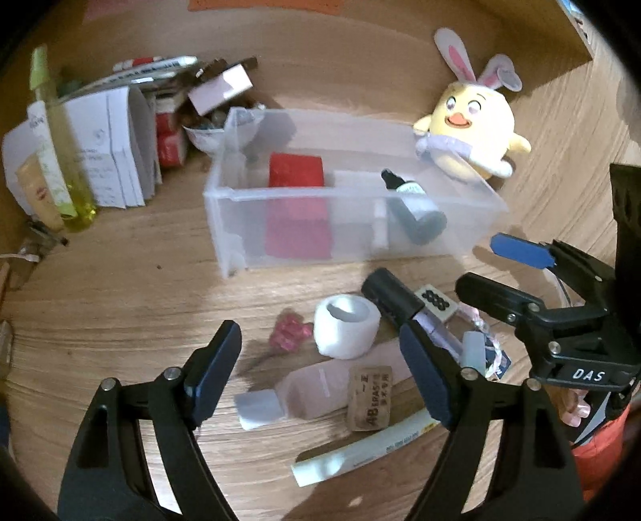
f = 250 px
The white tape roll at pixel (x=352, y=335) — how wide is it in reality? Width-wise, the white tape roll at pixel (x=352, y=335) comes in at 0.038 m.
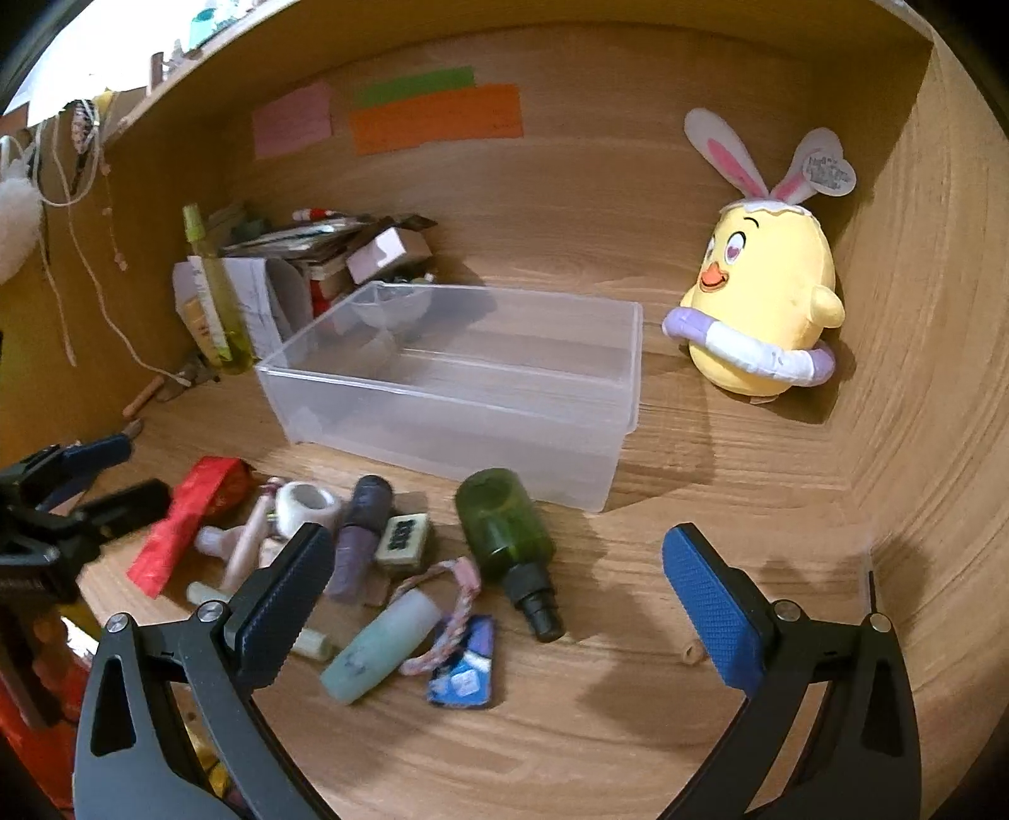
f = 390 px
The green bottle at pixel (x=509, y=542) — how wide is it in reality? Width-wise, the green bottle at pixel (x=509, y=542) comes in at 0.038 m.
